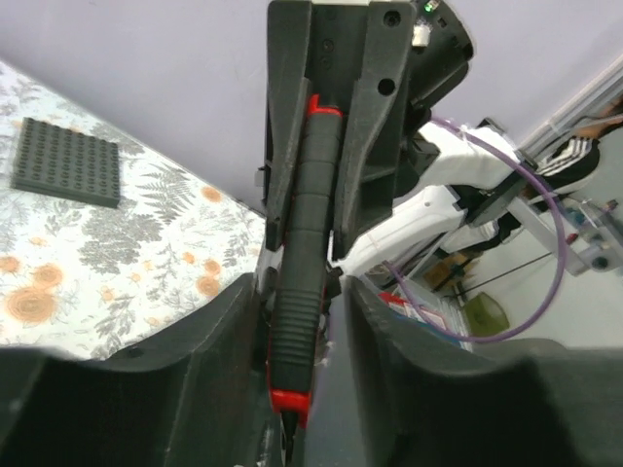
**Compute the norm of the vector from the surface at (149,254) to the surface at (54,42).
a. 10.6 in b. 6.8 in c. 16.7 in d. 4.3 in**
c

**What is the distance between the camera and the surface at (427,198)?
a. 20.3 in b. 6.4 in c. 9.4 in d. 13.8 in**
a

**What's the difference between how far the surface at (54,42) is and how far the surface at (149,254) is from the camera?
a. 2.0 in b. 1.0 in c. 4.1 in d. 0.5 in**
c

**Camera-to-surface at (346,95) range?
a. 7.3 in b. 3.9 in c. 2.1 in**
a

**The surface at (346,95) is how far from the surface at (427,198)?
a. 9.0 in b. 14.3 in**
b

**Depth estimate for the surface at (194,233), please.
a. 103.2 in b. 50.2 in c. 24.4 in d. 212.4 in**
c

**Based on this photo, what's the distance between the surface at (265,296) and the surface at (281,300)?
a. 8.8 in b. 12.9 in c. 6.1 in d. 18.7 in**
d

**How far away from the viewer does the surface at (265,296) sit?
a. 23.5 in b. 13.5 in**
a

